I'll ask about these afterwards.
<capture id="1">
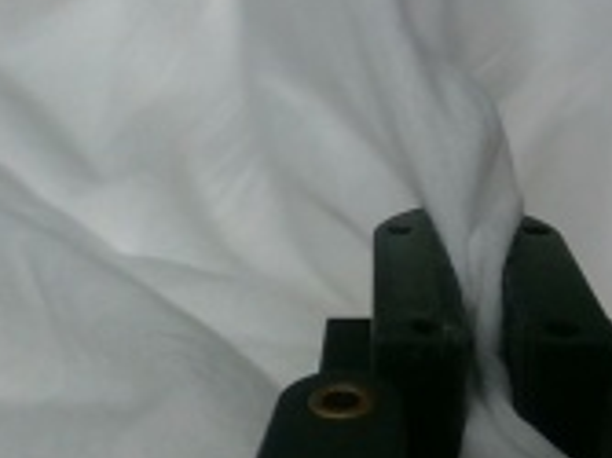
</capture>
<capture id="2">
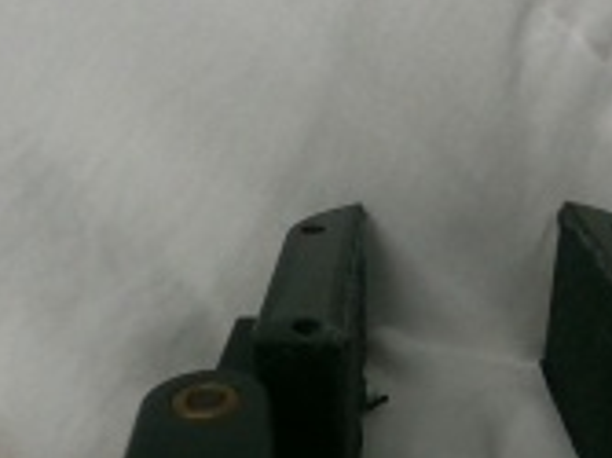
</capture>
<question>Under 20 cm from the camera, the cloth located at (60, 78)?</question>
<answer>yes</answer>
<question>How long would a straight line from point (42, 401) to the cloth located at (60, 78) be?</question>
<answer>5.2 cm</answer>
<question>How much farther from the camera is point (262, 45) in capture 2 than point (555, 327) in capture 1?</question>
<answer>4.8 cm</answer>
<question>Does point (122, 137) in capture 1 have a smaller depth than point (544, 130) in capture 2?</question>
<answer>no</answer>
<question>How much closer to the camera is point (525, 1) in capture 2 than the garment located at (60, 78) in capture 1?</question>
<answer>15.5 cm</answer>
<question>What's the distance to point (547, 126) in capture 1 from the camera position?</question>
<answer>27.2 cm</answer>
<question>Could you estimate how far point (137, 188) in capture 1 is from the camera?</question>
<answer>25.2 cm</answer>
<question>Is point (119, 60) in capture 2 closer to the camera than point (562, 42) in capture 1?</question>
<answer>yes</answer>
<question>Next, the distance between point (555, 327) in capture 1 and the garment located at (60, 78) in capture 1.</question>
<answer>23.4 cm</answer>
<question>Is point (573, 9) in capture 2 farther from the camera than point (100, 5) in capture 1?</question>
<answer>no</answer>
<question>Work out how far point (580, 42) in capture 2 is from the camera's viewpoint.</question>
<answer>12.3 cm</answer>
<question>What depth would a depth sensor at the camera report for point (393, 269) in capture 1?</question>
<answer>9.3 cm</answer>
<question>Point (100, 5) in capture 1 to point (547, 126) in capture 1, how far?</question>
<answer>16.4 cm</answer>
